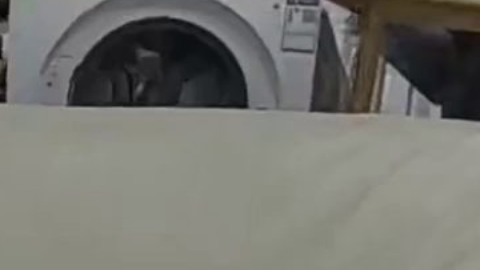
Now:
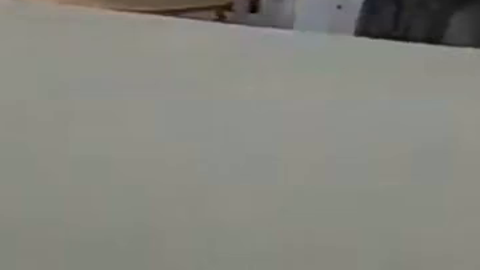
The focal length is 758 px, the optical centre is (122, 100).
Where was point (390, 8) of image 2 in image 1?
[111, 81]
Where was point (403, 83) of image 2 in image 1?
[49, 139]
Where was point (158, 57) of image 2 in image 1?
out of view
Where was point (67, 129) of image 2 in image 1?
out of view
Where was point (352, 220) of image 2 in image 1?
out of view
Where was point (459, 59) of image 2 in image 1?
[123, 116]
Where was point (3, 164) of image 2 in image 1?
out of view
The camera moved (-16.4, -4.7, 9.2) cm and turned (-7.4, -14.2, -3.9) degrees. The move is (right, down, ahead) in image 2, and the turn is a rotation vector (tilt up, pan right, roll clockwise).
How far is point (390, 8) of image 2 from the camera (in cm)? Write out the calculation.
In image 1: (111, 81)
Lens distortion: too large to triangulate
Depth by eye ~ 131.6 cm
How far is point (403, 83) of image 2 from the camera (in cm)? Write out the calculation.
In image 1: (49, 139)
Lens distortion: too large to triangulate
Depth by eye ~ 76.4 cm
